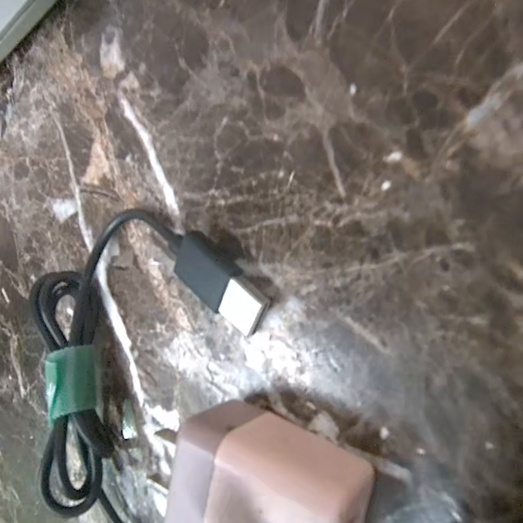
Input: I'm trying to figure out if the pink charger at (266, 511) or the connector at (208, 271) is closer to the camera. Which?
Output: The pink charger is closest.
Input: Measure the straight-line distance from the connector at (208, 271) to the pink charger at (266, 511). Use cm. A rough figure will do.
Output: Looks like 6 centimetres.
